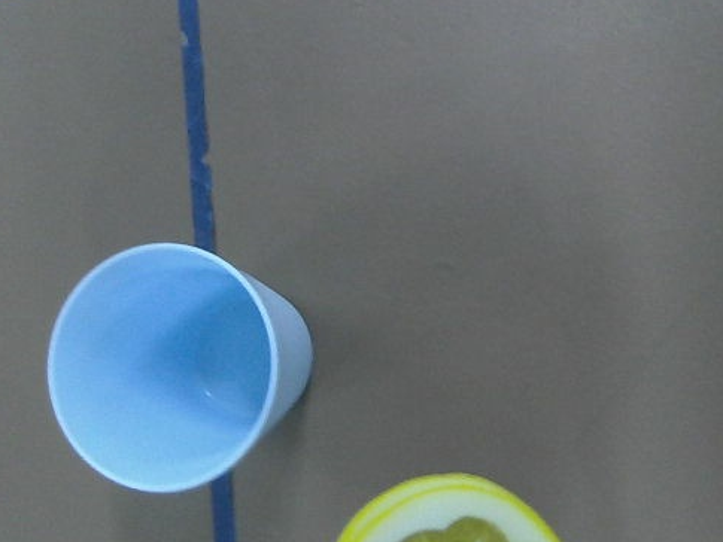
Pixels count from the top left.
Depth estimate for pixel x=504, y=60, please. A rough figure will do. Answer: 29 cm.
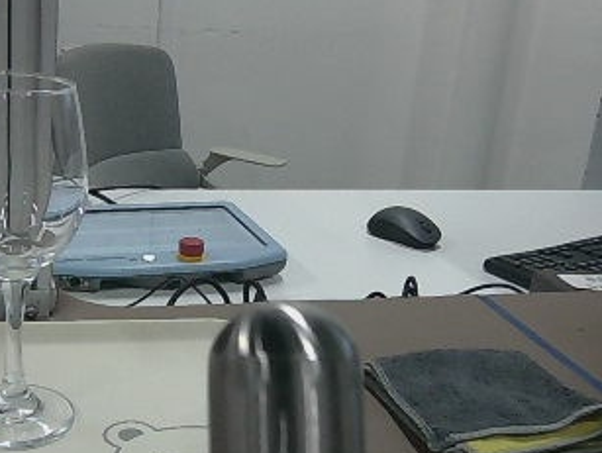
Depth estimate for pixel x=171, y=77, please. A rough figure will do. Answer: 229 cm.
